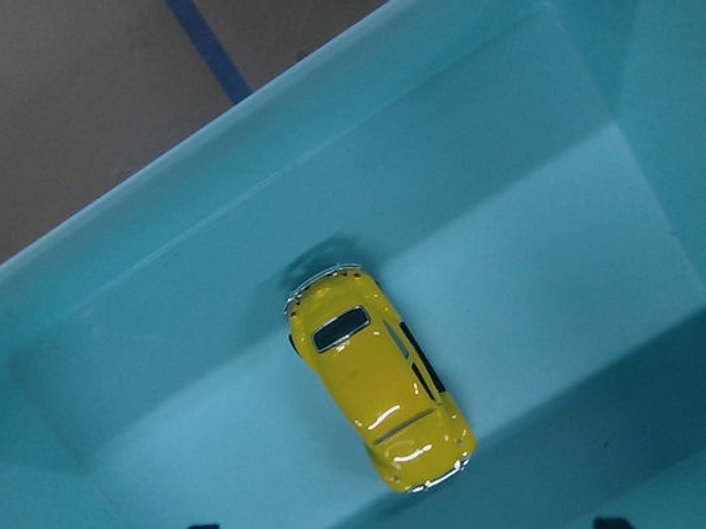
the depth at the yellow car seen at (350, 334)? About 248 mm
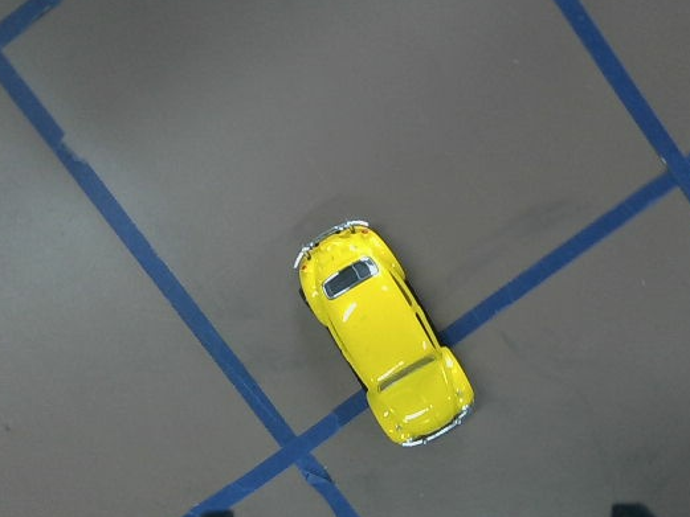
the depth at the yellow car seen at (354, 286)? About 277 mm
